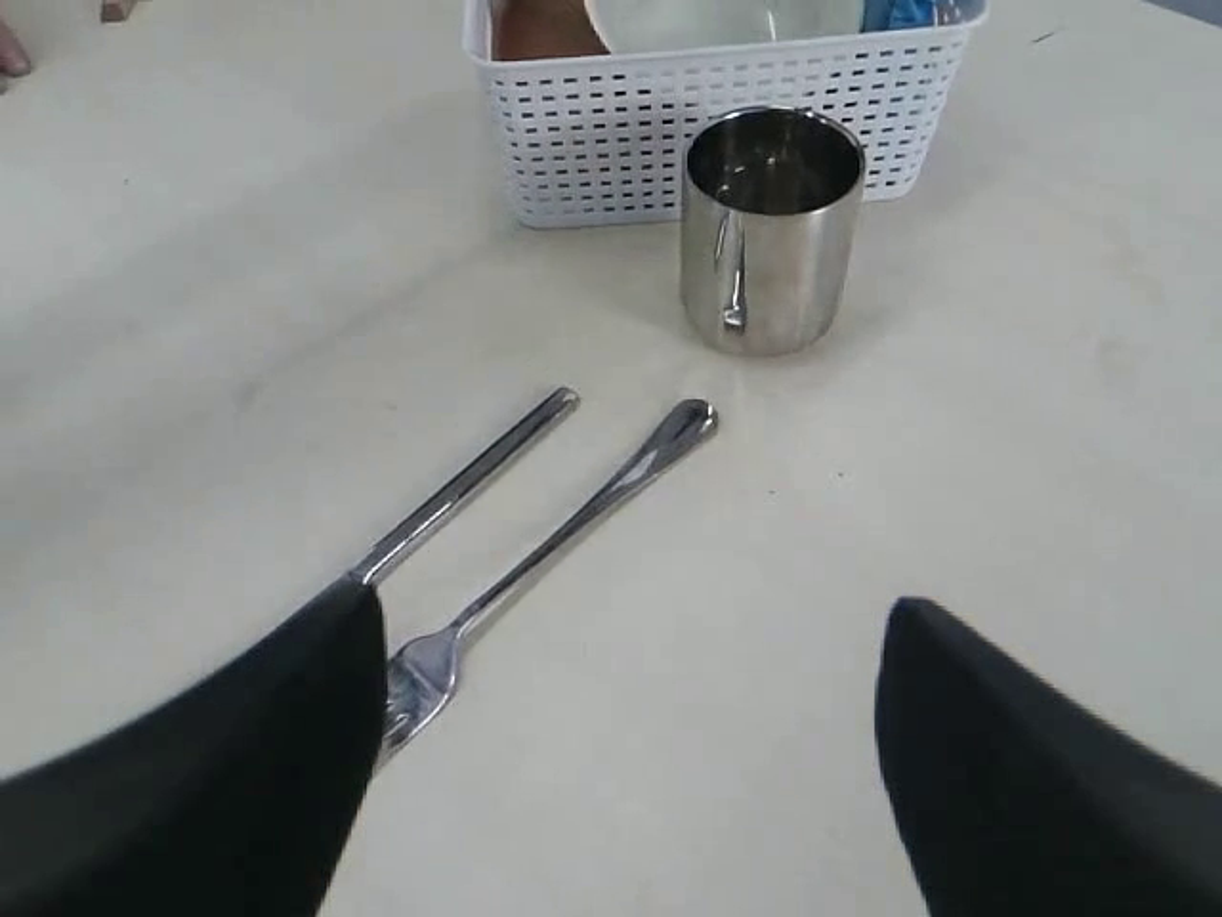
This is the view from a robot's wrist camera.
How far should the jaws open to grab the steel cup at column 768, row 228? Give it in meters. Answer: About 0.065 m, judging by the image.
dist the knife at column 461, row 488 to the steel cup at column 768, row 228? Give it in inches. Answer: Estimated: 5.9 in.
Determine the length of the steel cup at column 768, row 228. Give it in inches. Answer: Somewhere around 3.8 in.
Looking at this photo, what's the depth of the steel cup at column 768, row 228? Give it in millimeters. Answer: Estimated at 334 mm.
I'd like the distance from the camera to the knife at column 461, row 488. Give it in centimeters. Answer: 36.2 cm or so.
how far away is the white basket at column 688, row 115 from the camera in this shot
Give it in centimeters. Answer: It's 39.5 cm away.
